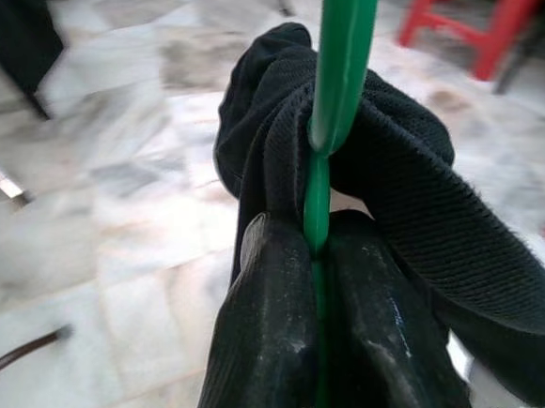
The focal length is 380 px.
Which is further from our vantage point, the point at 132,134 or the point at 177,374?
the point at 132,134

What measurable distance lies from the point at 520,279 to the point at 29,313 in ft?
3.400

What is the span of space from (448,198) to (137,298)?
91.9 cm

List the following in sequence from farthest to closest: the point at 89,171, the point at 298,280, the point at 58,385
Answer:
the point at 89,171
the point at 58,385
the point at 298,280

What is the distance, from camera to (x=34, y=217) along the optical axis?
39.33 inches

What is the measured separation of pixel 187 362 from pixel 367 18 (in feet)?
2.893

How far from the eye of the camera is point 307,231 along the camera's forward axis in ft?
0.254

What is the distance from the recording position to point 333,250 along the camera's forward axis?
73 millimetres

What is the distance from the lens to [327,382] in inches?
2.63

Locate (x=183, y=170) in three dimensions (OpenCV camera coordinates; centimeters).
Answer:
(-24.5, -9.3, 106.2)

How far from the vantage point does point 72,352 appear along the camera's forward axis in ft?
2.768

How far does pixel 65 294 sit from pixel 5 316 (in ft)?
0.437

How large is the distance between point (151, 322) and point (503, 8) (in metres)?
1.246

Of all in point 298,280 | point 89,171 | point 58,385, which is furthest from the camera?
point 89,171

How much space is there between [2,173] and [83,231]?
0.823ft

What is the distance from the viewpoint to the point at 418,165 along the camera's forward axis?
0.233 ft

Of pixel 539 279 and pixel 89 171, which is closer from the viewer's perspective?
pixel 539 279

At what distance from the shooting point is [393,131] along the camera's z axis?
7.1 centimetres

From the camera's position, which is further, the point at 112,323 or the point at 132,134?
the point at 132,134

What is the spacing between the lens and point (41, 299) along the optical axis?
0.895 metres

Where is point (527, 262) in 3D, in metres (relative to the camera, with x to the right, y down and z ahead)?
(0.049, 0.011, 0.072)

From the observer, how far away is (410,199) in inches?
2.92

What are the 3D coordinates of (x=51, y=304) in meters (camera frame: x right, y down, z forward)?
(-0.511, 0.233, 0.889)
